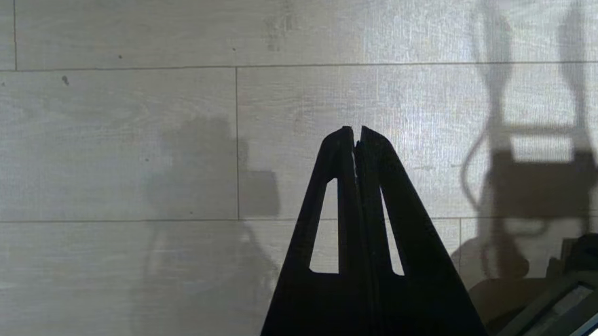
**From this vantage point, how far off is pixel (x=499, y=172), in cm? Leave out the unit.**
55.1

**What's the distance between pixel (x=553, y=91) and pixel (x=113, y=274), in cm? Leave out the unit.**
61.3

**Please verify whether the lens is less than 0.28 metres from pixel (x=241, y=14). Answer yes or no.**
no

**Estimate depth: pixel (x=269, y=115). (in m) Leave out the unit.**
0.564

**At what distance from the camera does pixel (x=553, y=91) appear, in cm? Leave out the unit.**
54.0

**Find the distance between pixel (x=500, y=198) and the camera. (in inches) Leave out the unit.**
21.8

